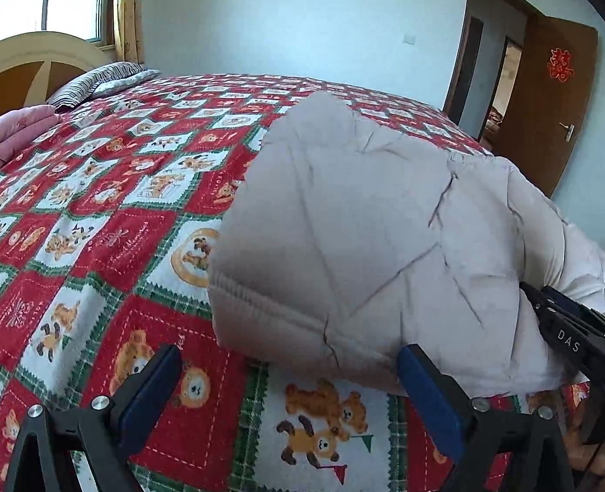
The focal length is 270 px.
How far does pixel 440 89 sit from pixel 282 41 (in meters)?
1.303

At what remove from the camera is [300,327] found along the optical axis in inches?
4.16

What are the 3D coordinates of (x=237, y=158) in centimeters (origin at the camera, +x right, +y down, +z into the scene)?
(-7.9, -11.0, 31.2)

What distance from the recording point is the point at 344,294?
109 mm

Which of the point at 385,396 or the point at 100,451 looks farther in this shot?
the point at 385,396

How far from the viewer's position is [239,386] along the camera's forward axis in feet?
0.402

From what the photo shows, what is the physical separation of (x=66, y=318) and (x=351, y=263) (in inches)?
7.20

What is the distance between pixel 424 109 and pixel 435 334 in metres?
1.090

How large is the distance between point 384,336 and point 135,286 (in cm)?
15.6

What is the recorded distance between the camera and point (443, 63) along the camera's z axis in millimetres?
1577

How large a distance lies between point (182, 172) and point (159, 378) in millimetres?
261

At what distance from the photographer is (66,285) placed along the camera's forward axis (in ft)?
0.466

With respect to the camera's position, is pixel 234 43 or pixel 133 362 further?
pixel 234 43

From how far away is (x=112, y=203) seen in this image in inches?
9.12

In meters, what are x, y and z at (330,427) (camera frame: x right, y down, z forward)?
(0.015, 0.091, 0.113)

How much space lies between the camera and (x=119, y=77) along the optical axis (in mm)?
928

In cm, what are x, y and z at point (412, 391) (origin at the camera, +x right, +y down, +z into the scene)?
(4.3, 5.5, 8.6)

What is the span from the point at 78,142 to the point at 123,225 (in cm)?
40.9

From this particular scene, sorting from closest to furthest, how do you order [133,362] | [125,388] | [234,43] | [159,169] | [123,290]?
1. [125,388]
2. [133,362]
3. [123,290]
4. [159,169]
5. [234,43]

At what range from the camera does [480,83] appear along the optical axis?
2684mm

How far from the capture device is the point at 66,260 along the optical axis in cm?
16.1

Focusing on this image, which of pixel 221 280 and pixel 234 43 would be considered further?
pixel 234 43

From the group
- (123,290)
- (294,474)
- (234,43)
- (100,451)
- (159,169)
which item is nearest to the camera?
(100,451)
